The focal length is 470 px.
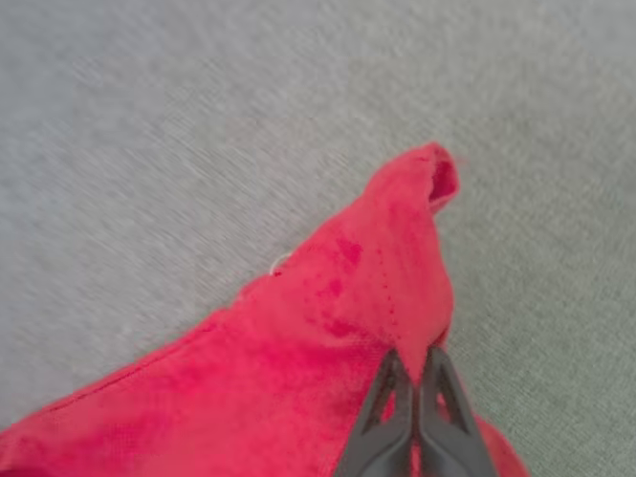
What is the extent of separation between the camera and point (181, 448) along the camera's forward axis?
0.177 m

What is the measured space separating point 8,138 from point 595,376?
24.5cm

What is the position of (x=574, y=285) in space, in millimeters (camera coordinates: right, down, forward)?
(89, 16, 153)

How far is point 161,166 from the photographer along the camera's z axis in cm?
19.7

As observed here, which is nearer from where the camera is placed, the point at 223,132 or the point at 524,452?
the point at 524,452

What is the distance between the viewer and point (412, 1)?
18.4cm

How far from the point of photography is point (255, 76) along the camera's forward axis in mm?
193

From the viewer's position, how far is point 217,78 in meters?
0.196

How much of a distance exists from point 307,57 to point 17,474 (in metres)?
0.192

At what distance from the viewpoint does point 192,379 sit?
17.9 centimetres

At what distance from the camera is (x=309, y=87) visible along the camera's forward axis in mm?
187

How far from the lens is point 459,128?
17.1 cm

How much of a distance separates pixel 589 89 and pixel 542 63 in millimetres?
20

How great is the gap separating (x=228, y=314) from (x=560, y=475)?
0.130 meters

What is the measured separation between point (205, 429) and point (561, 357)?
0.427 feet

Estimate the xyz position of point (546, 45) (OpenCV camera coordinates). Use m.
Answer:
(0.085, -0.073, 0.170)

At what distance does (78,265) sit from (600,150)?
202 millimetres

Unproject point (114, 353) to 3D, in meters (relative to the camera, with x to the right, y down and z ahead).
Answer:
(-0.076, 0.044, 0.193)

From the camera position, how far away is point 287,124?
0.187 metres

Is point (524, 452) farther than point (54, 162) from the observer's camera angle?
No
